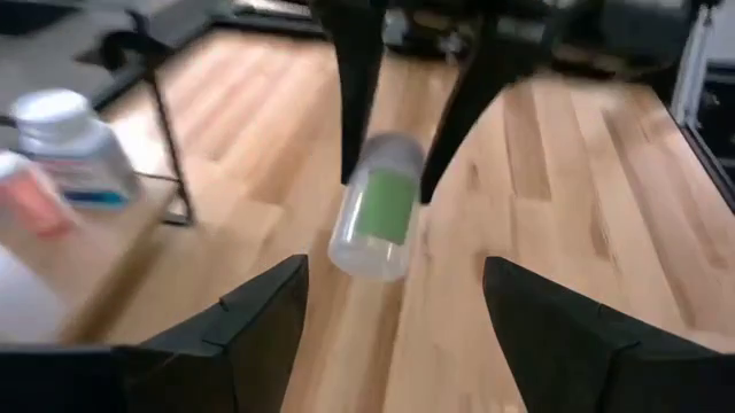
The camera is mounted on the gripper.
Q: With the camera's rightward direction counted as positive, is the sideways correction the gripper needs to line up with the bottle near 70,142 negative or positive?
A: negative
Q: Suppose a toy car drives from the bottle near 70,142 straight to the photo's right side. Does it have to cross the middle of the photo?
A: yes
